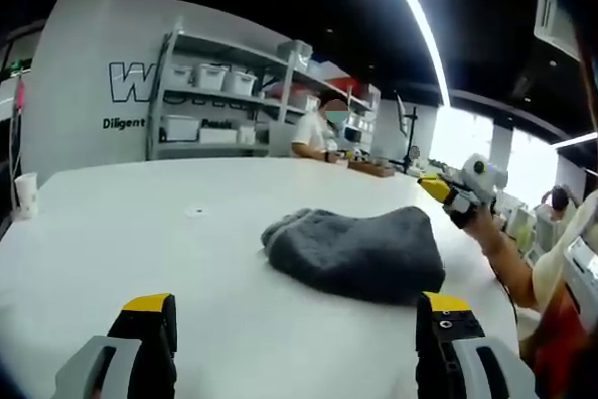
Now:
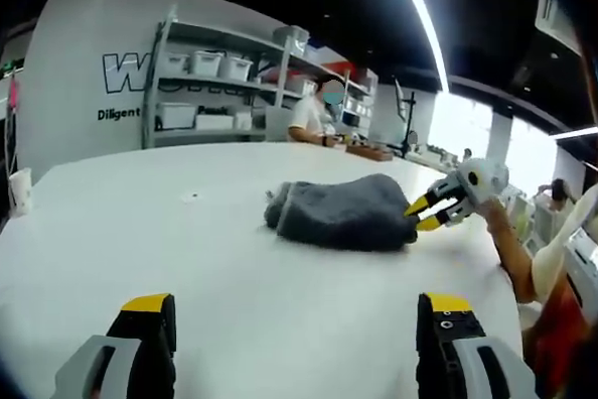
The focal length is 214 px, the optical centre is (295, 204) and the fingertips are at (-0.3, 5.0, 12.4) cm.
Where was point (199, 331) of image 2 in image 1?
[201, 345]
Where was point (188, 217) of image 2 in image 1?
[191, 232]
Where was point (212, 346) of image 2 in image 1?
[214, 360]
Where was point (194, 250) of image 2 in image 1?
[197, 265]
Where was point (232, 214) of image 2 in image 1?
[235, 230]
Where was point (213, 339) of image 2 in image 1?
[215, 353]
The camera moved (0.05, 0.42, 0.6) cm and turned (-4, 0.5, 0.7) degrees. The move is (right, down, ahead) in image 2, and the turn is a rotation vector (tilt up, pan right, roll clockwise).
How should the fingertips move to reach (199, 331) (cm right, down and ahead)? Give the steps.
Match in image 1: (201, 345)
Lens distortion: too large to triangulate
Estimated depth ≈ 14.1 cm
Right of the camera ≈ -7.9 cm
Down from the camera ≈ 10.6 cm
Offset = (right, down, depth) - fingertips = (-7.9, 10.6, 14.1) - (-0.3, 5.0, 12.4) = (-7.6, 5.6, 1.7) cm
Would the fingertips close on that exact spot? no
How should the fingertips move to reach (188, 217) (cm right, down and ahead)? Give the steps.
Match in image 1: (191, 232)
Lens distortion: small
Corrected for the turn = (191, 232) rotated by (4, -0.5, -0.7) degrees = (190, 218)
Shift in x = 190 - 188 = 2 px, too small to triangulate
Estimated depth ≈ 31.0 cm
Right of the camera ≈ -16.9 cm
Down from the camera ≈ 2.1 cm
Offset = (right, down, depth) - fingertips = (-16.9, 2.1, 31.0) - (-0.3, 5.0, 12.4) = (-16.6, -2.9, 18.6) cm
Would the fingertips close on that exact spot? no
